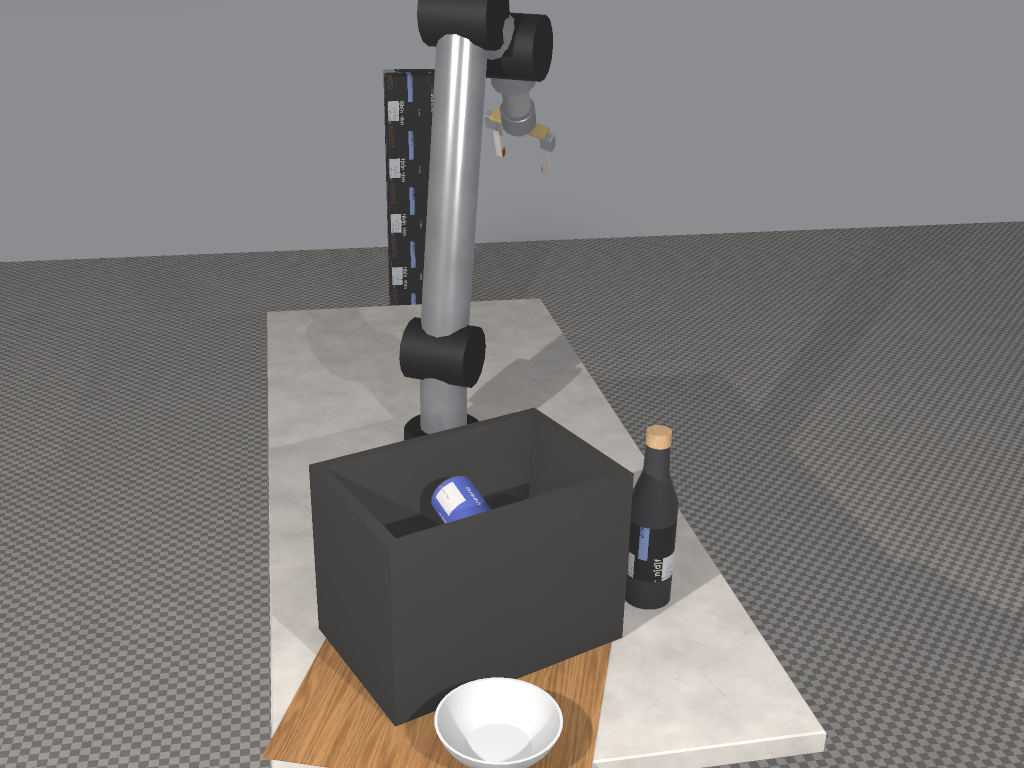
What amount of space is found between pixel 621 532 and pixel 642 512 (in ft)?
0.258

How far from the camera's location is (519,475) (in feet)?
4.647

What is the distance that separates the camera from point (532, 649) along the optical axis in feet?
4.152

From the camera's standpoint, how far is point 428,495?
1.349 m

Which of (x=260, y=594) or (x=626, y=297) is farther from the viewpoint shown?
(x=626, y=297)

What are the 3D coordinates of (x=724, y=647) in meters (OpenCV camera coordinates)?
(0.249, 0.309, 1.330)

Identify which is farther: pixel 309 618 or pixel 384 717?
pixel 309 618

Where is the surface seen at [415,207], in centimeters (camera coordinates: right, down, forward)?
(-31.4, -57.4, 368.3)

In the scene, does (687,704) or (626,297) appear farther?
(626,297)

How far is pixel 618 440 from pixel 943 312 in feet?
12.187

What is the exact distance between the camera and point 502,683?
120.6cm

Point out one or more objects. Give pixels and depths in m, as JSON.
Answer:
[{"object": "bottle", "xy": [652, 526], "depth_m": 1.349}]

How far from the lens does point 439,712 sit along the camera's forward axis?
3.802ft

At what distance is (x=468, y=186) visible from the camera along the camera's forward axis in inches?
64.32

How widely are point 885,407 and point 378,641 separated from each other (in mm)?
3305

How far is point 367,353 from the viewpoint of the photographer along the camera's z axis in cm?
213.5

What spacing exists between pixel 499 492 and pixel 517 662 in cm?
23.0

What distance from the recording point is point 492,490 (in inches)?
55.16
